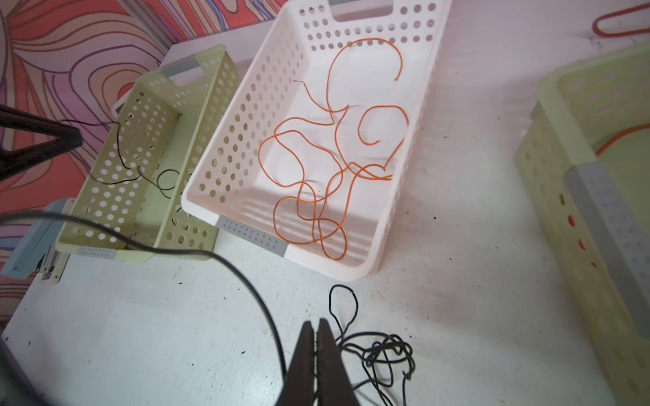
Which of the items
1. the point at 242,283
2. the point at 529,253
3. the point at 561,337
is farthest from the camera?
the point at 242,283

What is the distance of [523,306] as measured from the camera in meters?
0.173

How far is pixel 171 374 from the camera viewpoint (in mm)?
265

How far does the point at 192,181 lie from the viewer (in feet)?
0.804

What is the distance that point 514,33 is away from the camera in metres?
0.259

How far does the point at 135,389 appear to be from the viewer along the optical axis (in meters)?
0.275

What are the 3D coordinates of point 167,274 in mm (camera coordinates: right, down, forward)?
(-206, 97, 324)

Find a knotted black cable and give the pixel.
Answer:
(383, 351)

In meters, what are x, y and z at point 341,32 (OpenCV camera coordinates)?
(0.040, -0.217, 0.310)

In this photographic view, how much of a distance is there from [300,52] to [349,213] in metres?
0.250

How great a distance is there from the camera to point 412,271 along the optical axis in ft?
0.689

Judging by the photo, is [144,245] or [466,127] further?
[144,245]

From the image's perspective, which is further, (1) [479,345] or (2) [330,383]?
(1) [479,345]

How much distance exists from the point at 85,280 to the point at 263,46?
0.464 metres

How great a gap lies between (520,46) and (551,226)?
20.0 centimetres

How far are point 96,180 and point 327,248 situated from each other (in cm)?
36.9

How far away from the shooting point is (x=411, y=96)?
0.273m

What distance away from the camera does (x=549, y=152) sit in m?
0.155
